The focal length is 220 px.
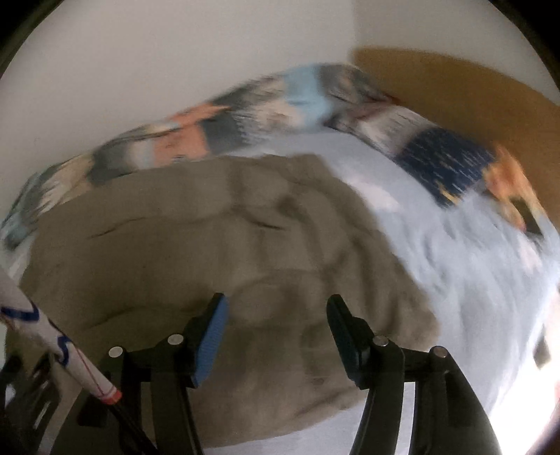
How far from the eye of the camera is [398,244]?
0.872ft

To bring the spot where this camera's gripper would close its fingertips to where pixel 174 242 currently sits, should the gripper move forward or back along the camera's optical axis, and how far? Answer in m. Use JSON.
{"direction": "forward", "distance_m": 0.029}

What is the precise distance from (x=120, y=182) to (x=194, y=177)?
9.1cm

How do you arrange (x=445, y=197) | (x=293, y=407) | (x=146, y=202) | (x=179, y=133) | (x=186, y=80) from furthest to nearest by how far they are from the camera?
1. (x=186, y=80)
2. (x=179, y=133)
3. (x=445, y=197)
4. (x=146, y=202)
5. (x=293, y=407)

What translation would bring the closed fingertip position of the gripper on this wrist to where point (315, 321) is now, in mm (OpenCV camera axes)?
(26, 17, 7)

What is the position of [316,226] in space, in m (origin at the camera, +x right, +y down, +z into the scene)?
(0.034, -0.013, 0.180)

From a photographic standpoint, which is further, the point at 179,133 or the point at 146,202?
the point at 179,133

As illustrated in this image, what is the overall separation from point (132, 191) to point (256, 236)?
0.483 feet

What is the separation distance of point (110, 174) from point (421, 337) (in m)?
0.834

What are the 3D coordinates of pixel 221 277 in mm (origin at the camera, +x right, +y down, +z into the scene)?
(-37, 24, 143)

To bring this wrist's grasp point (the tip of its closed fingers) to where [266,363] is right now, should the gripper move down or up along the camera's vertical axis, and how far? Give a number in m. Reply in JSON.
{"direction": "down", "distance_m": 0.036}

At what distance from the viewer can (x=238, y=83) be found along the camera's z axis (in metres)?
0.853

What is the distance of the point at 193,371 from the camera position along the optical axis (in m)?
0.062

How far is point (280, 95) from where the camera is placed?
59.0 cm

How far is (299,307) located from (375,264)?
0.068m

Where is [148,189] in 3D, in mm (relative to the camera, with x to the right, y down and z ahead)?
(-133, -55, 193)

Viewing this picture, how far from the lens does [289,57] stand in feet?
2.680

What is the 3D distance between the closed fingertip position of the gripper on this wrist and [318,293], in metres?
0.034

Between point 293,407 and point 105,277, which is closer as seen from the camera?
point 293,407

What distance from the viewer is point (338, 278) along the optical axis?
15.2 centimetres

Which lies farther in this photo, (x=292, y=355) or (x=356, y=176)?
(x=356, y=176)

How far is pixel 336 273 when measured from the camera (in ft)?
0.507

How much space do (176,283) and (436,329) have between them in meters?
0.204

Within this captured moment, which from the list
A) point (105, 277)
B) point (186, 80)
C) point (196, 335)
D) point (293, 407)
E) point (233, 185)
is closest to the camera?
point (196, 335)

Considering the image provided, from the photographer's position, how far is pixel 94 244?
14.6 centimetres

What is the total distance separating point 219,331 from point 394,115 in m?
0.813

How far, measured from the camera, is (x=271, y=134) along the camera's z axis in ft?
2.023
